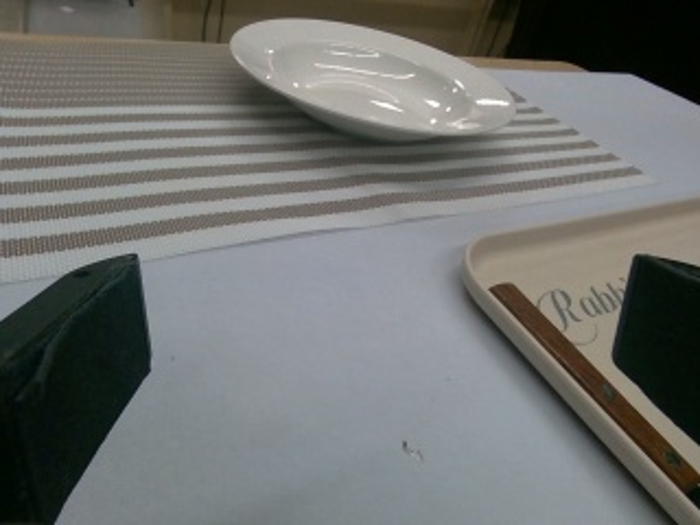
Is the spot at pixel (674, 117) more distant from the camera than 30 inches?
No

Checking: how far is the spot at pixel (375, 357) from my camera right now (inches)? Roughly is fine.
7 inches

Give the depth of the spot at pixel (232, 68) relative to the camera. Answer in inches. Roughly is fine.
15 inches

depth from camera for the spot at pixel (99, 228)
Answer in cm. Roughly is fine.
20 centimetres

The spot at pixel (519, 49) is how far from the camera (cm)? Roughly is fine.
153 centimetres

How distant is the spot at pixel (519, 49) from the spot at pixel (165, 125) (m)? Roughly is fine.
1.53 metres

